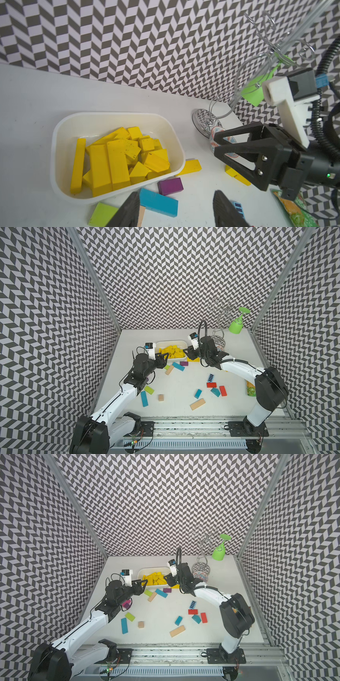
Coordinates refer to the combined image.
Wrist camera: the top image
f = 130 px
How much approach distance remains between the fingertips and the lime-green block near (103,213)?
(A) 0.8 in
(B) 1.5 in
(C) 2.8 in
C

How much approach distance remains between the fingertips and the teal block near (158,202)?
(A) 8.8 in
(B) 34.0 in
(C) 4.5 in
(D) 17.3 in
C

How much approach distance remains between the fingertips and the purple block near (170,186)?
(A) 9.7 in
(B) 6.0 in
B

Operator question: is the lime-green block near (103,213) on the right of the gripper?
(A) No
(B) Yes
A

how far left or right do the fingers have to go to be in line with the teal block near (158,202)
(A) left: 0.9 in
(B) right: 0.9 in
A

